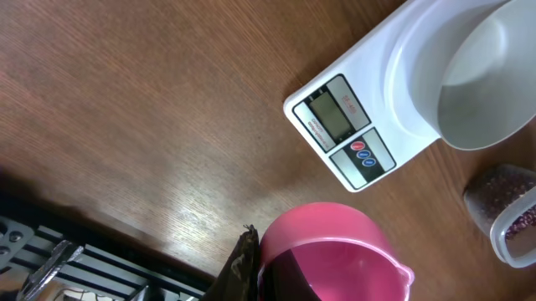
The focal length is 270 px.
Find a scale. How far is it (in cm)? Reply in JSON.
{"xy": [353, 113], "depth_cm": 26.5}
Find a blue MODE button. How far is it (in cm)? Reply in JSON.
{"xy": [369, 162], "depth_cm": 30.4}
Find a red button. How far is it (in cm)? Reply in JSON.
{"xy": [358, 145], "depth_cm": 28.8}
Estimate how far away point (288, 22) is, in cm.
23.0
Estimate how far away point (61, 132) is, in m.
0.23
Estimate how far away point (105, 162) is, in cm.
24.9
